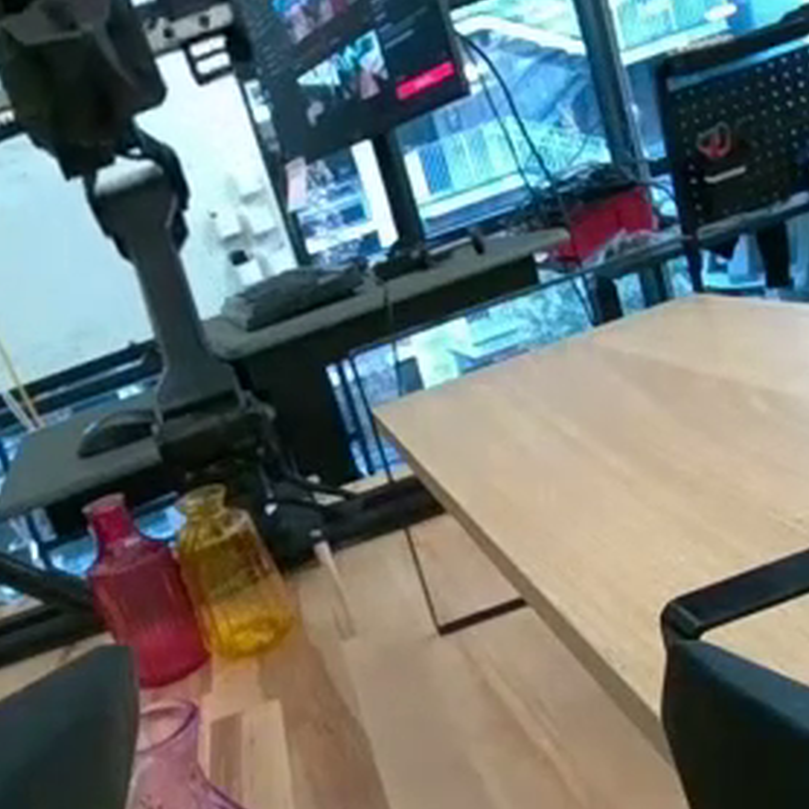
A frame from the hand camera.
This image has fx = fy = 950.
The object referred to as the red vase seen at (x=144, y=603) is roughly one hundred thirty-two millimetres long.
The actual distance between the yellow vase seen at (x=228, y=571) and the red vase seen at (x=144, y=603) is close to sixty-four millimetres.
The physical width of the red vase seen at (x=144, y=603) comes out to fifty-eight millimetres.
